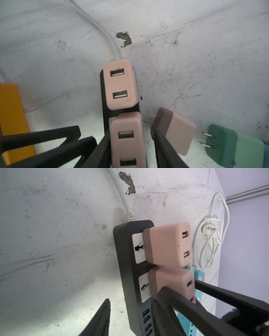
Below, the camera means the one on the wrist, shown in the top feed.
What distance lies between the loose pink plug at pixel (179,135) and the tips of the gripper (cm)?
About 6.4 centimeters.
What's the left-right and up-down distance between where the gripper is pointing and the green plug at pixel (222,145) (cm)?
Right 10.9 centimeters and down 2.8 centimeters.
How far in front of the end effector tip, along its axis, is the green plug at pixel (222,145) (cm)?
About 0.6 centimeters.
